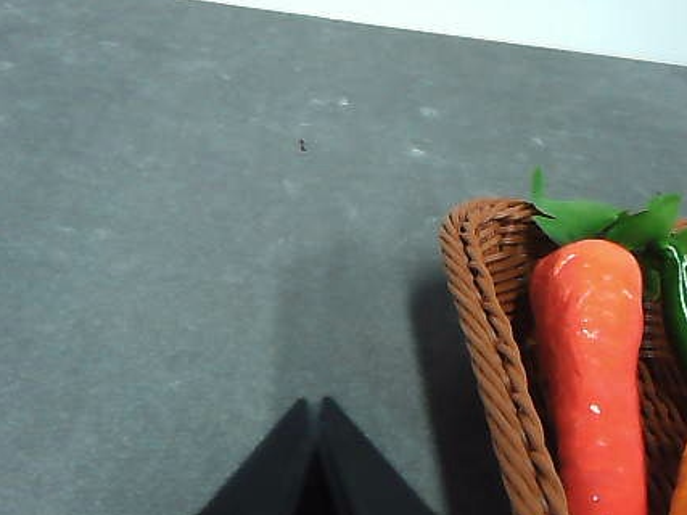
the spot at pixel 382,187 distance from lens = 451 mm.
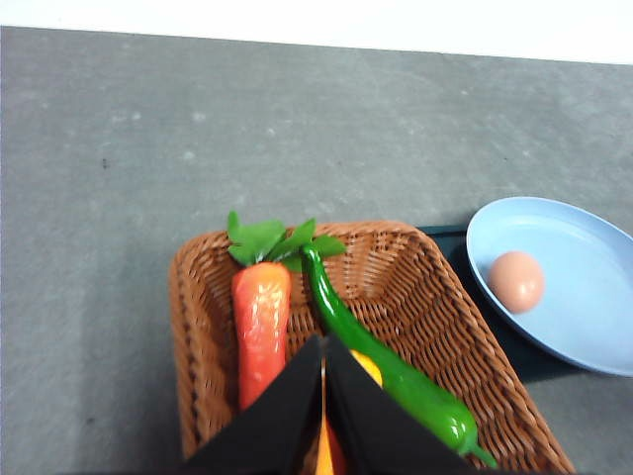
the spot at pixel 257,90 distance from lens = 589 mm.
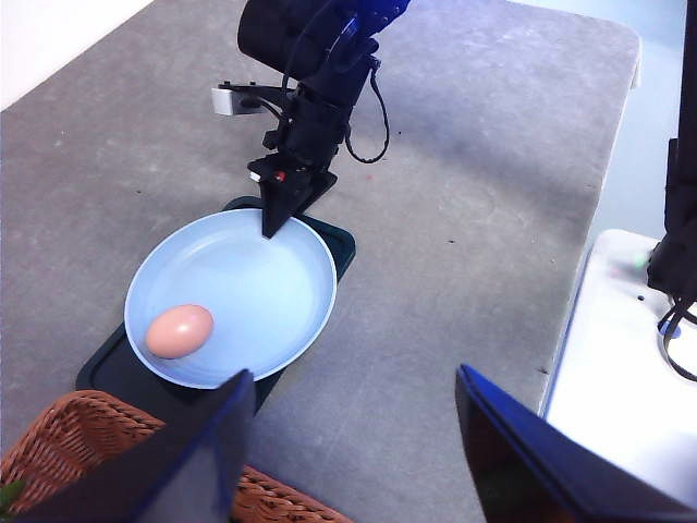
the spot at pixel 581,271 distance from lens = 519 mm.
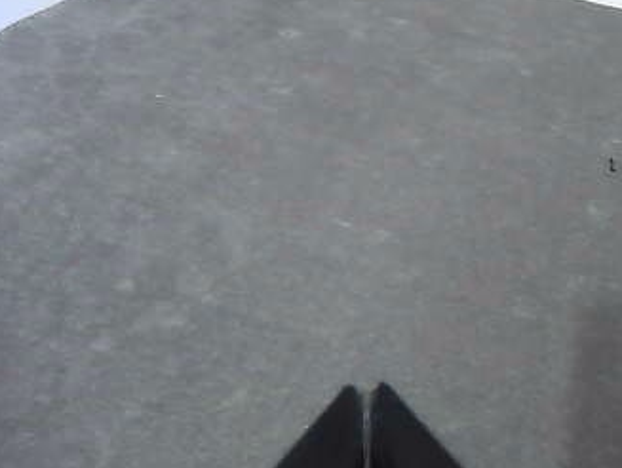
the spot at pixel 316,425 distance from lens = 113 mm.
